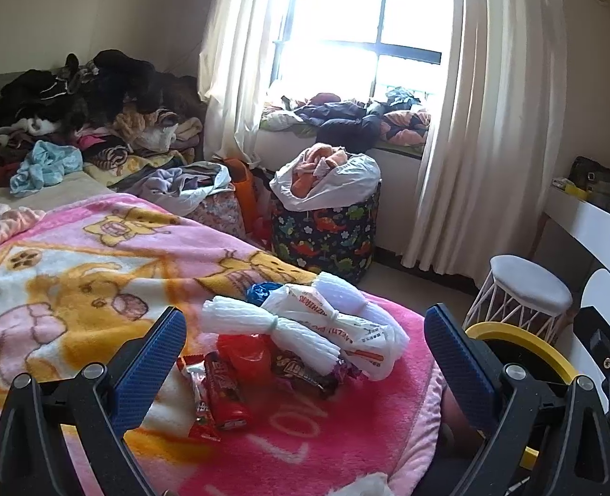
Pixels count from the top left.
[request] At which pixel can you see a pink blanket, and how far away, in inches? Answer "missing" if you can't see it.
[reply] (65, 291), 13.4 inches
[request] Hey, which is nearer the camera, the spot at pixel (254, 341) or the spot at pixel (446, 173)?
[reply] the spot at pixel (254, 341)
